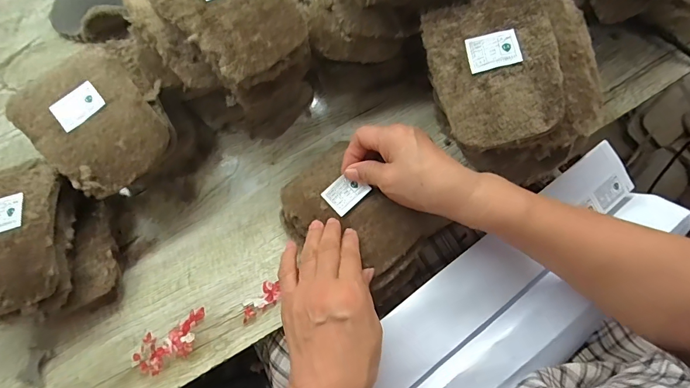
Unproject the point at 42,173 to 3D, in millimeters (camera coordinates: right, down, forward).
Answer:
(-267, -18, 331)

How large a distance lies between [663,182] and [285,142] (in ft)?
2.754

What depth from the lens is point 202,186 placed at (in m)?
0.390

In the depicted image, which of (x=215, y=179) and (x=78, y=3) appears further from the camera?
(x=78, y=3)

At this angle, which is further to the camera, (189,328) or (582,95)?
(189,328)

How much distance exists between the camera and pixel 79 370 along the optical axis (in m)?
0.341

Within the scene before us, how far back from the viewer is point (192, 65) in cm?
32.2

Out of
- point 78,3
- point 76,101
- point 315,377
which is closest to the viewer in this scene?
point 315,377

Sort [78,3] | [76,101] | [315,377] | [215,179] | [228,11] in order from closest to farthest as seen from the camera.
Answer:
[315,377]
[228,11]
[76,101]
[215,179]
[78,3]

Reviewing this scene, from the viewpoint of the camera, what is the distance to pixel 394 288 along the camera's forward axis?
0.352 m

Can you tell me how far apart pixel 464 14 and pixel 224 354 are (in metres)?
0.367

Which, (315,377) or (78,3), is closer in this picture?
(315,377)

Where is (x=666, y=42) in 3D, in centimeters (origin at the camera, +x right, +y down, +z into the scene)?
(36.7, -17.3, 42.8)

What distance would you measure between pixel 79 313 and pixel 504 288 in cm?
39.1

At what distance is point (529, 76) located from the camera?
11.91 inches

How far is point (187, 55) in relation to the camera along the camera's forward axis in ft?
1.059

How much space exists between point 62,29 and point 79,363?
375 mm

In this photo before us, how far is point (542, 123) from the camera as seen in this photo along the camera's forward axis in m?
0.300

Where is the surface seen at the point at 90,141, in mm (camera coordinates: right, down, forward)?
(-216, -45, 319)

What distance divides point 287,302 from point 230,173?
0.163m

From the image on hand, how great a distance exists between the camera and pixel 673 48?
427 mm

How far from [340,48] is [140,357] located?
0.341 metres

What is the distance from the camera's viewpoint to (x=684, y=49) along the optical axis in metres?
0.422
